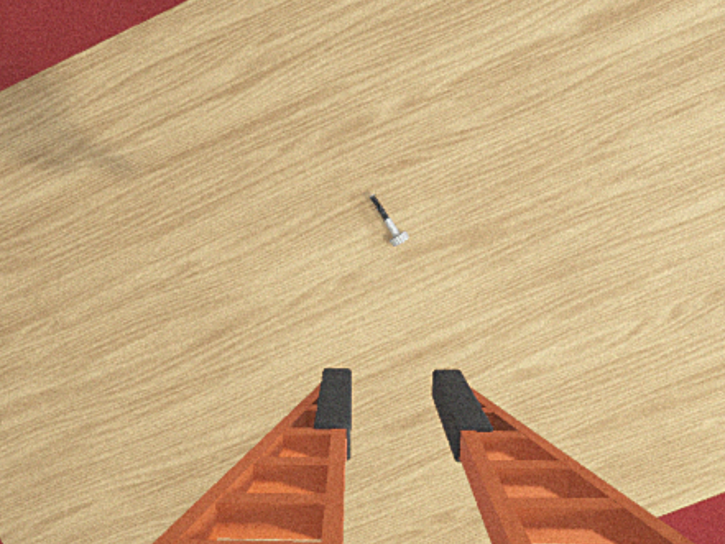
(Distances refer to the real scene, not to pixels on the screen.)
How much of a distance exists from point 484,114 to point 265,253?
0.163 metres

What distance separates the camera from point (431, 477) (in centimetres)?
38.9

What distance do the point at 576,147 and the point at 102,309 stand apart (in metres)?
0.321

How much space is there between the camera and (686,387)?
0.382 m

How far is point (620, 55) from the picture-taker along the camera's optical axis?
346 millimetres

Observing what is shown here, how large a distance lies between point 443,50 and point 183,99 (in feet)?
0.532

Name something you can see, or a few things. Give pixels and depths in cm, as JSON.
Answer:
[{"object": "bolt", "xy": [390, 224], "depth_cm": 35.1}]

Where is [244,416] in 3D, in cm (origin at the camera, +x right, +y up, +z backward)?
(-8.1, -9.9, -37.9)

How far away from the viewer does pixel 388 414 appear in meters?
0.380

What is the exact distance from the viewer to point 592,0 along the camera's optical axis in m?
0.341

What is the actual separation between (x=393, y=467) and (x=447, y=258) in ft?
0.489

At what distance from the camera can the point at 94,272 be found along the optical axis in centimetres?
36.0

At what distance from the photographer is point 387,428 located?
0.382 m

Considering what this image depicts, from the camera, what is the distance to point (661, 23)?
13.54 inches

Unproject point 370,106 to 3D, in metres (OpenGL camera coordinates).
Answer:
(0.005, 0.102, -0.348)
